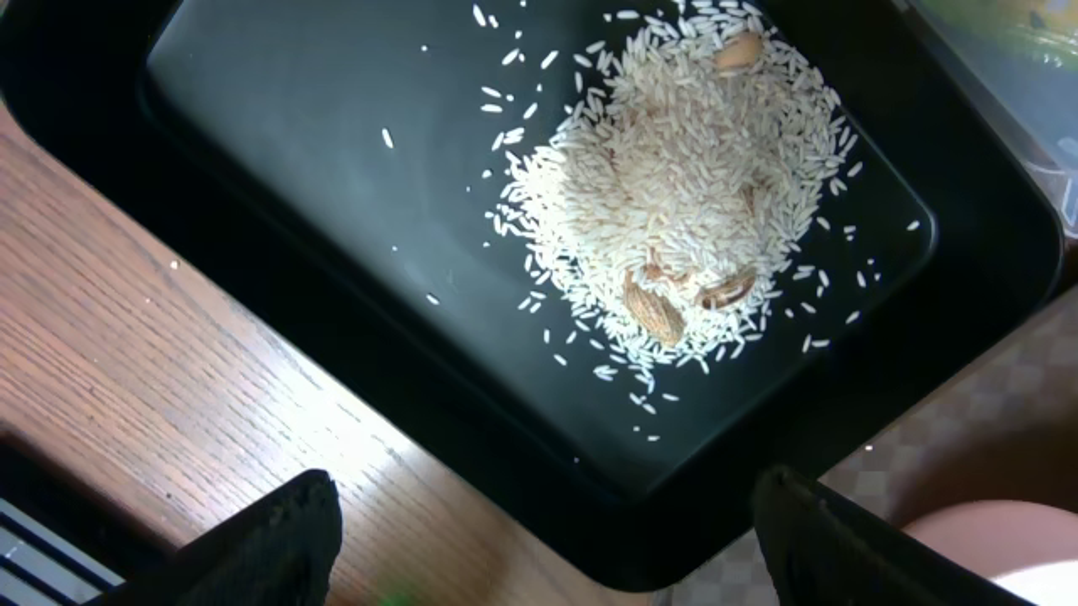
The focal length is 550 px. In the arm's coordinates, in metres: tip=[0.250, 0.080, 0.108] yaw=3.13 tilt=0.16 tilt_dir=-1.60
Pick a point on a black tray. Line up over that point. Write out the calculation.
Black tray: pixel (637, 510)
Spot straight below the gripper: (541, 303)
Gap right in the image ≈ 0.041 m
Gap up in the image ≈ -0.091 m
Image right, in the arm's axes = (cos(yaw), sin(yaw)) = (cos(3.13), sin(3.13)) = (-1.000, 0.012)
Image up, in the arm's axes = (-sin(yaw), cos(yaw)) = (-0.012, -1.000)
Move = gap right × image right + gap up × image up = 0.041 × (-1.000, 0.012) + (-0.091) × (-0.012, -1.000) = (-0.040, 0.091) m
New position = tip + move = (0.250, 0.080) + (-0.040, 0.091) = (0.210, 0.171) m
Distance to move = √((-0.040)² + 0.091²) = 0.099 m
Lined up before the move (within 0.02 m)? 0.099 ≥ 0.02, so no
